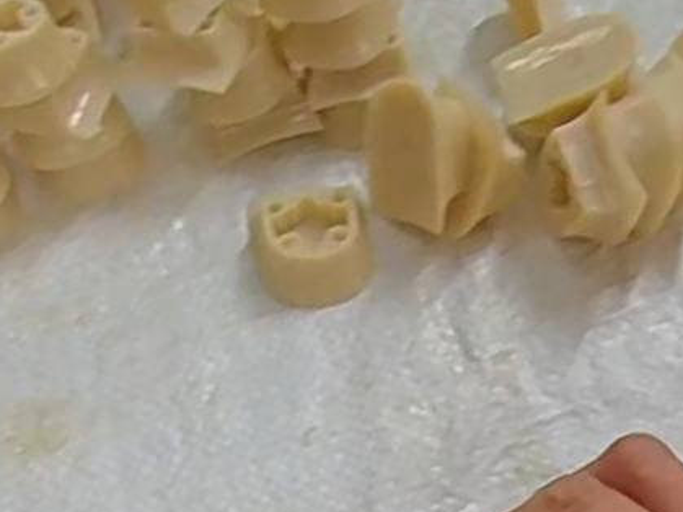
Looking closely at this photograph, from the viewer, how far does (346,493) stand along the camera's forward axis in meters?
0.31

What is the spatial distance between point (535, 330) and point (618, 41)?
0.10m

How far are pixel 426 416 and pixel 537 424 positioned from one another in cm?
3.3

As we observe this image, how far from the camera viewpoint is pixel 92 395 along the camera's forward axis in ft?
1.10

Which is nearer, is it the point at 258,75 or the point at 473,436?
the point at 473,436

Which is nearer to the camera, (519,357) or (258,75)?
(519,357)

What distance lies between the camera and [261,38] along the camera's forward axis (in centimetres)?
37.5

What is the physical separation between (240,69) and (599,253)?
133mm

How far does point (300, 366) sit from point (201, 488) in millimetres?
49

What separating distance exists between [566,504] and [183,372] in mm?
135

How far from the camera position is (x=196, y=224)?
37.1 cm

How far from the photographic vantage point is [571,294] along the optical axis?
350 mm

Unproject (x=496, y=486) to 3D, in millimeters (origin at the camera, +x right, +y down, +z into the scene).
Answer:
(44, 66, 314)

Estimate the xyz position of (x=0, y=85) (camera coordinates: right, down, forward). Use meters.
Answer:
(-0.107, -0.053, 0.338)

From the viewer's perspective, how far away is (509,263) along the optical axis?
0.36 metres

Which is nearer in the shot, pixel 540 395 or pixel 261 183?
pixel 540 395

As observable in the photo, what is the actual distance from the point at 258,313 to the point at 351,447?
0.182ft

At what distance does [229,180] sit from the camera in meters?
0.38

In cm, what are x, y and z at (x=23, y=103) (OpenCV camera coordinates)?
(-10.1, -4.8, 34.2)

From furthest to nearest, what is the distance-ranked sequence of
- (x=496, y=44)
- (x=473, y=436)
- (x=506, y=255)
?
(x=496, y=44) > (x=506, y=255) > (x=473, y=436)

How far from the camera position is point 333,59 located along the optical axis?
372 mm

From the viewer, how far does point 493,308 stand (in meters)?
0.35

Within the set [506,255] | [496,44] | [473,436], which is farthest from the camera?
[496,44]
